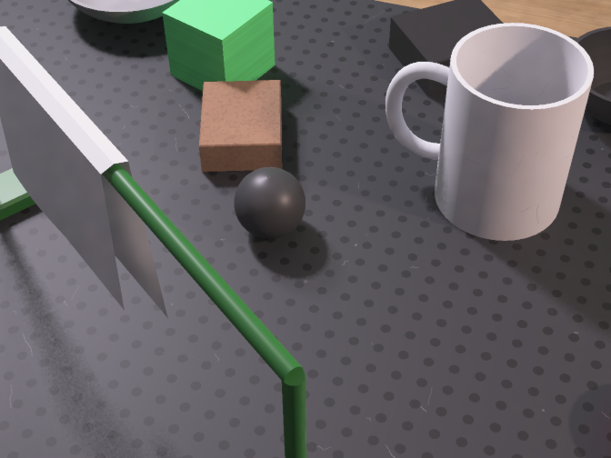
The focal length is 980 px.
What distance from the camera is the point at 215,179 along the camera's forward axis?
63.1 centimetres

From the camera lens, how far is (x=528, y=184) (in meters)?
0.560

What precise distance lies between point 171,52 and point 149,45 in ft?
0.161

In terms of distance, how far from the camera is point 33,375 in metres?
0.528

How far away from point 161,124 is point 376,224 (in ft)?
0.560

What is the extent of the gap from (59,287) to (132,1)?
287 millimetres

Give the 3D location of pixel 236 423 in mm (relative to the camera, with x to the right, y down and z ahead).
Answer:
(-35, 101, 507)

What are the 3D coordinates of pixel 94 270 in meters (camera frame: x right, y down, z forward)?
(-0.091, 0.018, 0.419)

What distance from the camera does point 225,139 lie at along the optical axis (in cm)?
62.3

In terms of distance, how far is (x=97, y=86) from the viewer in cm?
69.8

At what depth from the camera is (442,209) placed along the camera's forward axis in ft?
1.993

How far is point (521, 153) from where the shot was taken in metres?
0.542

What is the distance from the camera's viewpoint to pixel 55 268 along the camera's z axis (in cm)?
58.0

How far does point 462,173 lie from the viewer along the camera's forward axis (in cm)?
57.0

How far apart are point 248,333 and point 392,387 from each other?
23.2cm

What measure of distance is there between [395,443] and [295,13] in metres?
0.380

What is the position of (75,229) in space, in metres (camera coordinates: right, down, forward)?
(-0.098, 0.000, 0.417)
